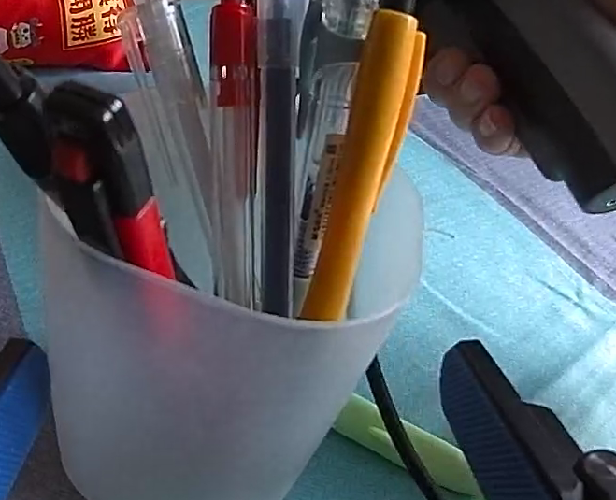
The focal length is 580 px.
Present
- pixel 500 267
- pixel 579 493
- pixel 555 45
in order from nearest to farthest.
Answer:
1. pixel 579 493
2. pixel 555 45
3. pixel 500 267

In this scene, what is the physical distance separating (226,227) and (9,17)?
0.761ft

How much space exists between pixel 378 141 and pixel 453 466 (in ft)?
0.372

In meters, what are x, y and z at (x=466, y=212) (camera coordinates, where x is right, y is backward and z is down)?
(0.086, -0.300, -0.019)

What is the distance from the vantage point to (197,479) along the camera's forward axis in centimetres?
11.4

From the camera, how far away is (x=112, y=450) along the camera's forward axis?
0.112m

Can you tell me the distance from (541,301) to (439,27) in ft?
0.460

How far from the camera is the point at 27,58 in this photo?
28.7 cm

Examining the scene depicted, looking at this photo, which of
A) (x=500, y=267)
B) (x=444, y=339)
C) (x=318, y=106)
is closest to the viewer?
(x=318, y=106)

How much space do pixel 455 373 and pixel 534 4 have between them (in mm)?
110

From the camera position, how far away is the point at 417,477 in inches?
6.54

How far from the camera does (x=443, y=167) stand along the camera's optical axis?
1.086ft

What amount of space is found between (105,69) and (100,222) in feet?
0.928

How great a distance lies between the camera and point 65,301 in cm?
9.1

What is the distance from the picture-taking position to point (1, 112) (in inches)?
2.80

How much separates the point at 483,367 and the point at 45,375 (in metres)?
0.086

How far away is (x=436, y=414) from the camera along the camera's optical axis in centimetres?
19.3

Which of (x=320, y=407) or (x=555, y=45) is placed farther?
(x=555, y=45)

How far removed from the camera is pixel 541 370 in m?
0.220

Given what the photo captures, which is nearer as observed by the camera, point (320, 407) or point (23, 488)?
point (320, 407)

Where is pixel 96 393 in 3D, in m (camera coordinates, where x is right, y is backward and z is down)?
(-0.039, -0.101, 0.028)

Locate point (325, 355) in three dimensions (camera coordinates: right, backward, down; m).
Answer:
(0.003, -0.095, 0.018)

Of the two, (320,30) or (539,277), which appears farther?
(539,277)
